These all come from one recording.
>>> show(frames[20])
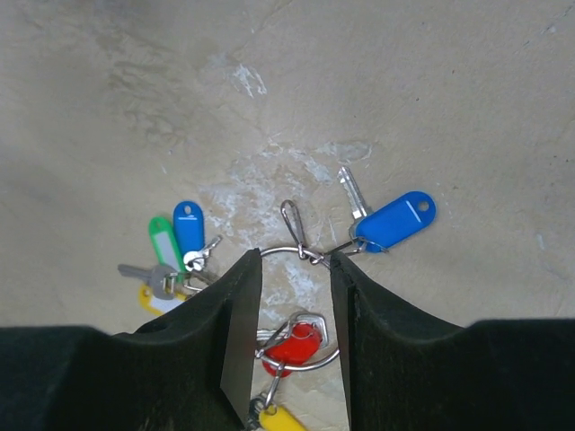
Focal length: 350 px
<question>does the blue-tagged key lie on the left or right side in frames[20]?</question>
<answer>Left.</answer>
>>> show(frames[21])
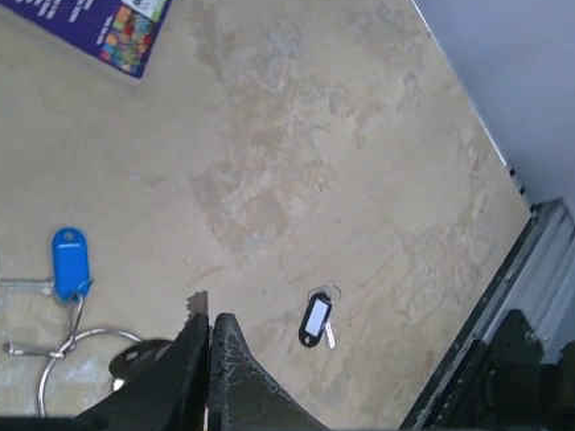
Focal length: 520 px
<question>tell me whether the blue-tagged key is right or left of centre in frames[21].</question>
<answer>Left.</answer>
